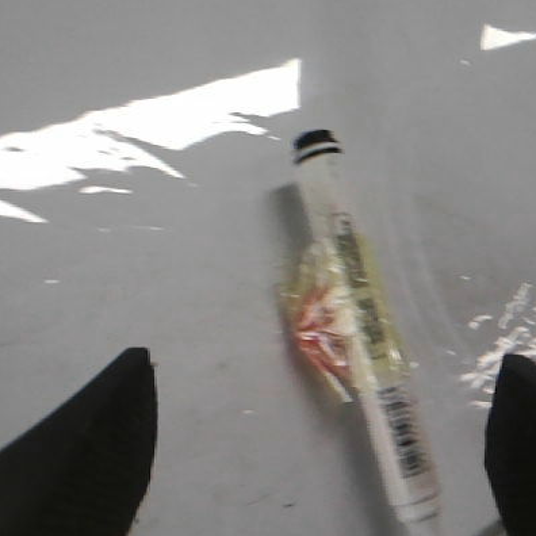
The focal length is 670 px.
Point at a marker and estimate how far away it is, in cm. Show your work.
Location: (379, 367)
Edge pixels: (348, 354), (399, 338)
Size in pixels = √((399 - 348)² + (354 - 338)²) = 53 px
Physical size ≈ 1.5 cm
Distance = focal length · physical size / size in pixels = 670 · 1.5 / 53 = 19.0 cm
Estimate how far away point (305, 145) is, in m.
0.214
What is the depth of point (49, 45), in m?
0.214
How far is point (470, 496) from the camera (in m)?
0.213
